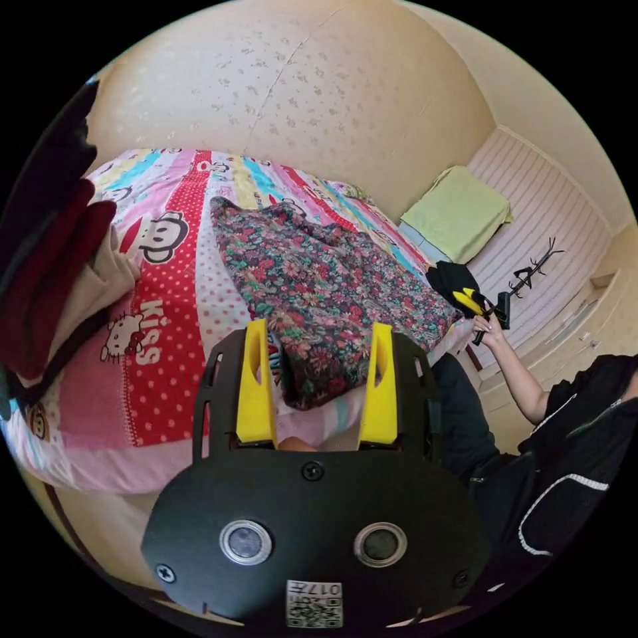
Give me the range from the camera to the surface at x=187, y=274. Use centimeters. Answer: 29.2cm
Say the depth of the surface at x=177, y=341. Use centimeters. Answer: 22.1cm
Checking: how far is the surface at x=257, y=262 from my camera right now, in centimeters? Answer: 35.1cm
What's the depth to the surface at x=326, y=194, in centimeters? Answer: 115.6cm
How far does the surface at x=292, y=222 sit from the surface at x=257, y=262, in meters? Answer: 0.283m
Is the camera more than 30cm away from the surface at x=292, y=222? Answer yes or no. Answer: Yes
